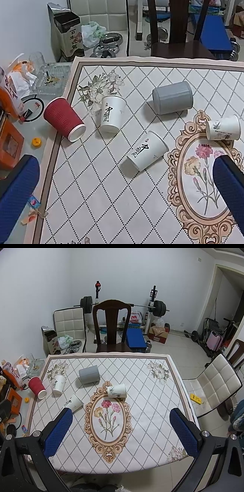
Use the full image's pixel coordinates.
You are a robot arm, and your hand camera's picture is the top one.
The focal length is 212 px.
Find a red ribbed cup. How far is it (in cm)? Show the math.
Location: (64, 118)
Endpoints: (50, 102), (79, 138)
Span in the image = √((79 − 50)² + (138 − 102)²) = 46 px
True span ≈ 12.5 cm
Depth = focal length × true span / span in the image = 212 × 12.5 / 46 = 57.6 cm
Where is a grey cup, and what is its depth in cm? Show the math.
Location: (172, 97)
Endpoints: (153, 103), (192, 94)
Span in the image = √((192 − 153)² + (103 − 94)²) = 40 px
True span ≈ 11.2 cm
Depth = focal length × true span / span in the image = 212 × 11.2 / 40 = 59.4 cm
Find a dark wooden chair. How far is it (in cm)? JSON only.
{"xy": [178, 9], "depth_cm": 117.4}
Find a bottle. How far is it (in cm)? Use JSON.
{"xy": [0, 88], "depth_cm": 51.8}
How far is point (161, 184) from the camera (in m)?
0.473
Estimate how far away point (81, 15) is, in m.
1.365
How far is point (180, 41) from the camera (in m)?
1.299
